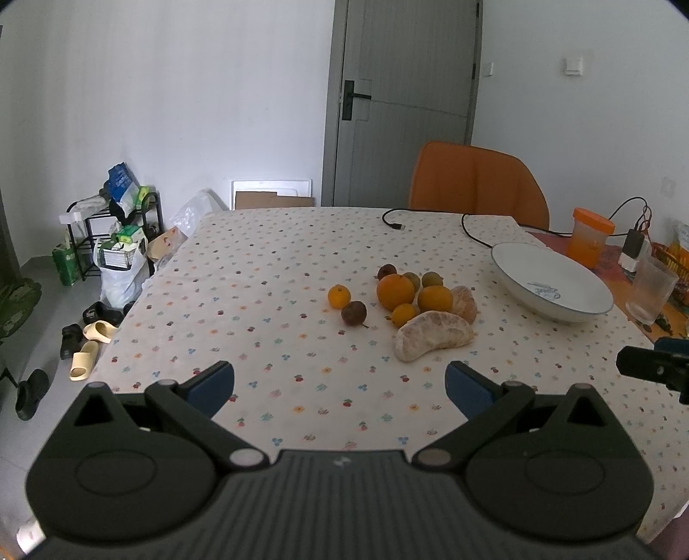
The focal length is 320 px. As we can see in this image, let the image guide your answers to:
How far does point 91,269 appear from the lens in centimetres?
168.4

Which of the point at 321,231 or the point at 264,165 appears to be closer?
the point at 321,231

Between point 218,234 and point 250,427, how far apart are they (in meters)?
0.378

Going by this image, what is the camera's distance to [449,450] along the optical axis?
0.203ft

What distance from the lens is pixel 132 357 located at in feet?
0.821

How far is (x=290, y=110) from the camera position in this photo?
1.540 metres

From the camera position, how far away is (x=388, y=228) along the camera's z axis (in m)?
0.576

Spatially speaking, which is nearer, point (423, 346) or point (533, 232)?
point (423, 346)

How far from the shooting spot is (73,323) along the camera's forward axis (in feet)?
4.208

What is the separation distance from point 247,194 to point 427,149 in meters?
1.173

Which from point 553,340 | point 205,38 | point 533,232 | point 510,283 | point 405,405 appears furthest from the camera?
point 205,38

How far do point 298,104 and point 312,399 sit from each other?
5.576ft

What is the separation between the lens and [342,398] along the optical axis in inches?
9.60

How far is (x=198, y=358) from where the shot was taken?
0.265 m

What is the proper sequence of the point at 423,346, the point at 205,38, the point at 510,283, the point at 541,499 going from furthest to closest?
the point at 205,38
the point at 510,283
the point at 423,346
the point at 541,499

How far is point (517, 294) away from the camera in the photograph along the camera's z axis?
0.364 metres

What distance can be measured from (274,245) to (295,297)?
149 millimetres

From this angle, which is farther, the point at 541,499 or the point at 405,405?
the point at 405,405

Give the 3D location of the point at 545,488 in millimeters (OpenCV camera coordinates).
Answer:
(38, 38, 43)

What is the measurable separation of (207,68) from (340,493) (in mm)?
1923

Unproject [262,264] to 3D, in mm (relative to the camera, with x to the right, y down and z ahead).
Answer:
(-109, -33, 425)

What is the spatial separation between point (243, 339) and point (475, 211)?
0.826m

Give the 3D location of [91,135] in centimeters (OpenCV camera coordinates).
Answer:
(-154.4, -94.2, 134.5)
